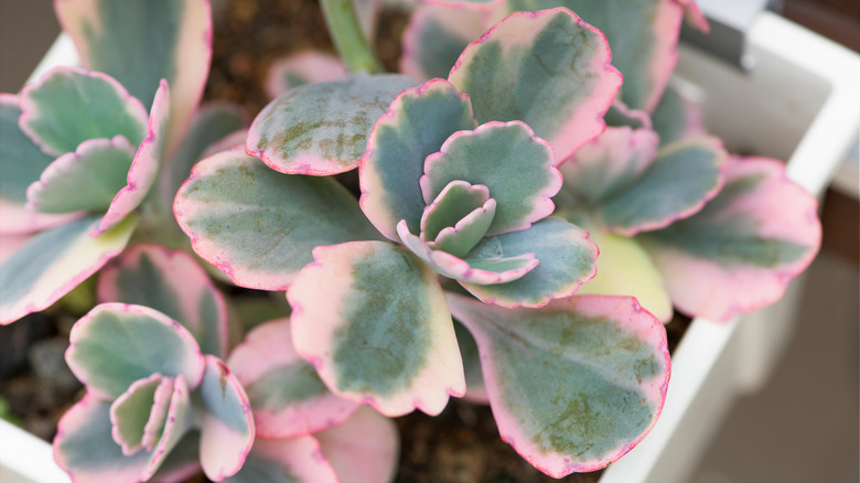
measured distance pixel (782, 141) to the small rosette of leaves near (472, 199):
14.1 cm
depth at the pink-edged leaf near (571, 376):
29.4 cm
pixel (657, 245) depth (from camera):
34.2 cm
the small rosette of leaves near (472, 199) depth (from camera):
28.2 cm
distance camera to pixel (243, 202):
28.9 cm
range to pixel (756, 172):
33.6 cm
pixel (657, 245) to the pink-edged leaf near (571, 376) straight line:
6.1 cm
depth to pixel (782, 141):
38.9 cm
